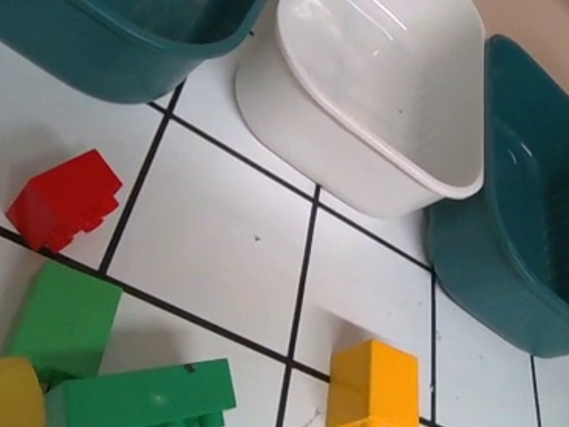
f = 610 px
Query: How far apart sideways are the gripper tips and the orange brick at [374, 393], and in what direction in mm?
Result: right by 17mm
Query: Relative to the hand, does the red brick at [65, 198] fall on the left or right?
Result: left
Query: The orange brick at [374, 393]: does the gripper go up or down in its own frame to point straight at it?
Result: down
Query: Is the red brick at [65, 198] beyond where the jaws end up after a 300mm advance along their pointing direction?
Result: no
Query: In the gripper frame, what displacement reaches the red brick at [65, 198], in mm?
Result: left by 102mm; down by 40mm; forward by 131mm
